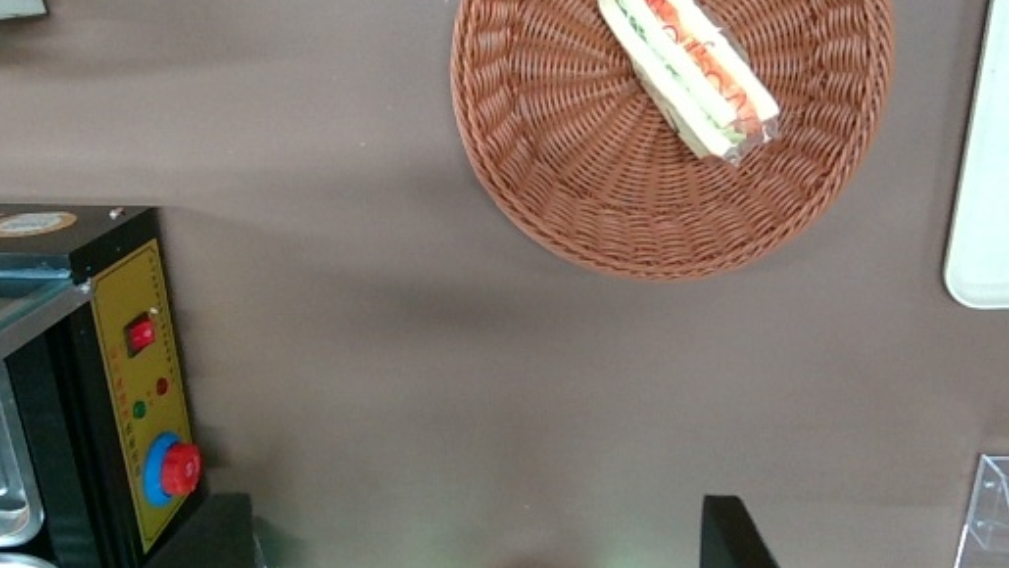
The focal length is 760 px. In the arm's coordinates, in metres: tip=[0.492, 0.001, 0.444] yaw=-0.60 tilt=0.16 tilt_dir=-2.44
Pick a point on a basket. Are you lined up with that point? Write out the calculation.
Basket: at (571, 149)
Going straight down, the gripper lands at: (544, 151)
Error right in the picture ~ 0.020 m
Error up in the picture ~ 0.001 m
Picture right, in the arm's axes = (cos(yaw), sin(yaw)) = (cos(-0.60), sin(-0.60)) = (0.825, -0.565)
Picture up, in the arm's axes = (-sin(yaw), cos(yaw)) = (0.565, 0.825)
Move = error right * picture right + error up * picture up = 0.020 * (0.825, -0.565) + 0.001 * (0.565, 0.825) = (0.017, -0.010) m
Goal = tip + move = (0.492, 0.001) + (0.017, -0.010) = (0.509, -0.009) m
Length of the move = sqrt(0.017**2 + (-0.010)**2) = 0.01972 m
Lined up (within 0.02 m)? 0.01972 < 0.02, so yes
